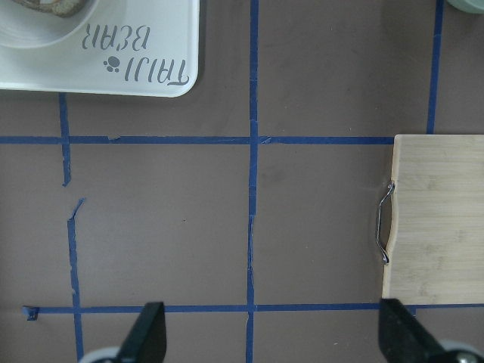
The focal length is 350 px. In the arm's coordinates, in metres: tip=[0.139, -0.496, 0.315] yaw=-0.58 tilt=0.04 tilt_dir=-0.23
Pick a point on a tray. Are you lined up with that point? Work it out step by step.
Tray: pixel (134, 48)
Going straight down, the gripper lands at: (244, 202)
Error right in the image ≈ -0.131 m
Error up in the image ≈ 0.199 m
Image right, in the arm's axes = (cos(yaw), sin(yaw)) = (cos(-0.58), sin(-0.58)) = (0.836, -0.548)
Image up, in the arm's axes = (-sin(yaw), cos(yaw)) = (0.548, 0.836)
Move = error right * image right + error up * image up = -0.131 * (0.836, -0.548) + 0.199 * (0.548, 0.836) = (0.000, 0.238) m
Goal = tip + move = (0.139, -0.496) + (0.000, 0.238) = (0.139, -0.258) m
Length of the move = sqrt(0.000^2 + 0.238^2) = 0.238 m
Lined up (within 0.02 m)? 0.238 >= 0.02, so no
